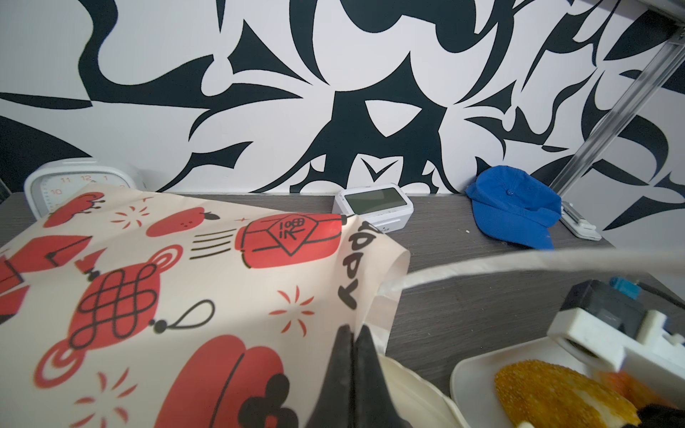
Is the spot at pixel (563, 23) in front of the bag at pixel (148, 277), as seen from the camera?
Nope
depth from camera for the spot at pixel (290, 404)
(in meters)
About 0.088 meters
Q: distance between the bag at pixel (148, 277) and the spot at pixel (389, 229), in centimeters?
About 34.9 centimeters
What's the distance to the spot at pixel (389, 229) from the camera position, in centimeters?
About 43.0 centimeters
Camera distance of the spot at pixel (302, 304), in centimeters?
About 11.5 centimeters
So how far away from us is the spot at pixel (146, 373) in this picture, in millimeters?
About 103 millimeters
